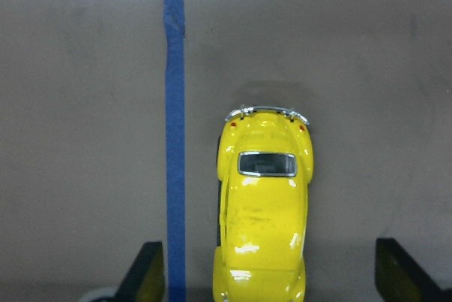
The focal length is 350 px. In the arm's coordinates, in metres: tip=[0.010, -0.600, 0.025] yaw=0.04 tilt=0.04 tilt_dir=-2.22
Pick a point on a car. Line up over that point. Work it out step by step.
Car: pixel (265, 149)
Going straight down, the gripper lands at: (267, 247)
Gap right in the picture ≈ 0.000 m
Gap up in the picture ≈ 0.046 m
Picture right, in the arm's axes = (cos(yaw), sin(yaw)) = (cos(0.04), sin(0.04)) = (0.999, 0.040)
Picture up, in the arm's axes = (-sin(yaw), cos(yaw)) = (-0.040, 0.999)
Move = gap right · picture right + gap up · picture up = 0.000 · (0.999, 0.040) + 0.046 · (-0.040, 0.999) = (-0.002, 0.046) m
Target = tip + move = (0.010, -0.600) + (-0.002, 0.046) = (0.008, -0.554) m
Length of the move = √((-0.002)² + 0.046²) = 0.046 m
Lined up to begin with (within 0.02 m)? 0.046 ≥ 0.02, so no
